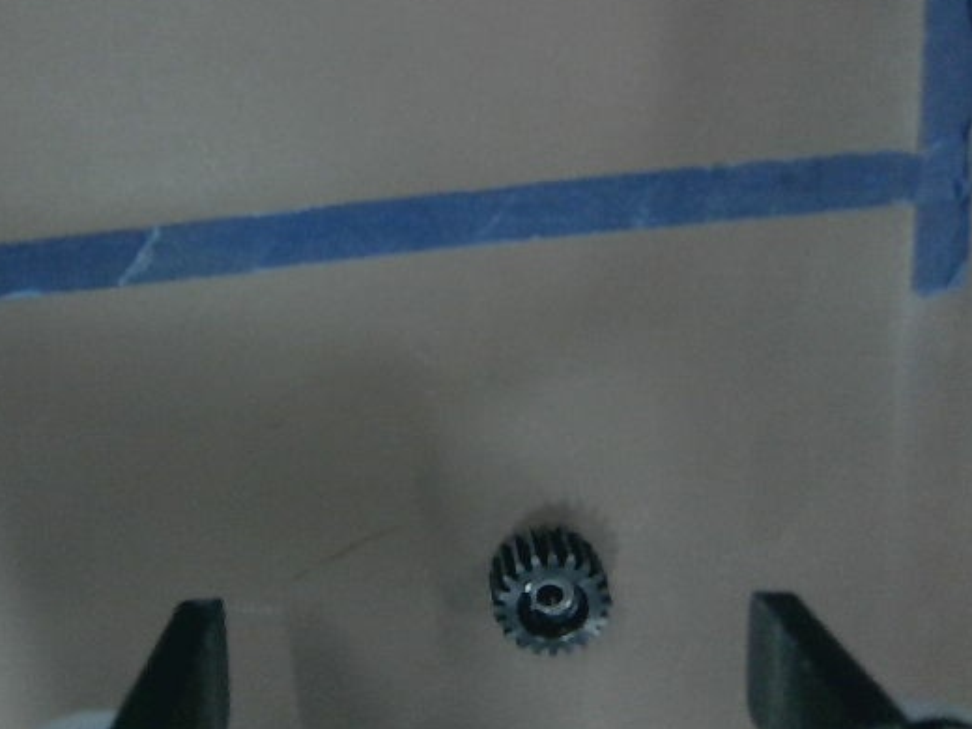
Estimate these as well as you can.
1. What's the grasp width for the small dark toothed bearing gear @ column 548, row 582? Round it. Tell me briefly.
Looks like 2 cm.
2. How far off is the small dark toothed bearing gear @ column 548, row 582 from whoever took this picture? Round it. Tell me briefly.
Maybe 16 cm.
